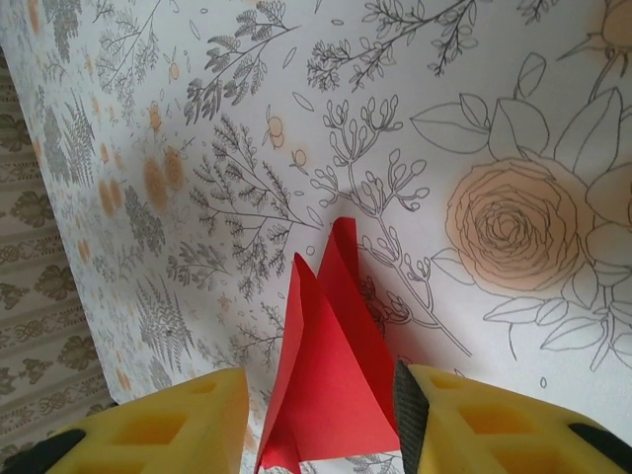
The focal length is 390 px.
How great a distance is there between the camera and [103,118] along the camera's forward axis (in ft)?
1.14

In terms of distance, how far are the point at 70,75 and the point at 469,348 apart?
0.45 meters

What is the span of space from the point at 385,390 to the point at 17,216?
31.36 inches

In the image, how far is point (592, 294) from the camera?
0.10 metres

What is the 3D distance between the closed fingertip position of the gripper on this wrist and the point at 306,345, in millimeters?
57

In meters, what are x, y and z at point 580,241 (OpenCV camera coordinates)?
(0.066, 0.001, 0.097)

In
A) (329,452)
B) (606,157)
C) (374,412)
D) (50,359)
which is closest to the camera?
(606,157)

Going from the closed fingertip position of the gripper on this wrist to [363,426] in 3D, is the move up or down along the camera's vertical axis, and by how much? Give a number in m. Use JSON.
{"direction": "down", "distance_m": 0.038}

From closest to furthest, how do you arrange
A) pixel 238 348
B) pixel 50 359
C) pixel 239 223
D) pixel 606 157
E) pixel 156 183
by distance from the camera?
pixel 606 157 < pixel 239 223 < pixel 238 348 < pixel 156 183 < pixel 50 359

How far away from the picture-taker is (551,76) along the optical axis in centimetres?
9.2

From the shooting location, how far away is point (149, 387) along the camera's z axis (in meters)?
0.47

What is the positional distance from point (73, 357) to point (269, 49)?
30.89 inches

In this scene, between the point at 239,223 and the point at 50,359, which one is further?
the point at 50,359

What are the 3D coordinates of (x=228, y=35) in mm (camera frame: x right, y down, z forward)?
(-43, -96, 181)

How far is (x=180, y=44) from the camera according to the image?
0.708ft

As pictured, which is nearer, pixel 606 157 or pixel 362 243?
pixel 606 157

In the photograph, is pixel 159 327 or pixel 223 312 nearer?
pixel 223 312

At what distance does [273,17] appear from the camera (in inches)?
6.17

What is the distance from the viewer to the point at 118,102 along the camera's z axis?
31.0 centimetres

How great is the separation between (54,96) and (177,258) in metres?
0.32

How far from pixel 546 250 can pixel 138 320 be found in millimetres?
427

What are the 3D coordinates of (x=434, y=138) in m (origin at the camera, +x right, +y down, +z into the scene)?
(0.036, -0.030, 0.118)

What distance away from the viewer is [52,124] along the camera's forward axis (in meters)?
0.50

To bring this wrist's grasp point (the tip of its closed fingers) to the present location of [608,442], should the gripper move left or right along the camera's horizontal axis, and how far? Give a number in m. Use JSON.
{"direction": "right", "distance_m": 0.042}

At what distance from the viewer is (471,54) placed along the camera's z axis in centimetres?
10.5

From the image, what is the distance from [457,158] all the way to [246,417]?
0.09 meters

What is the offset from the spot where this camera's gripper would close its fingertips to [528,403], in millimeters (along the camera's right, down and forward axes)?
(37, -5, -24)
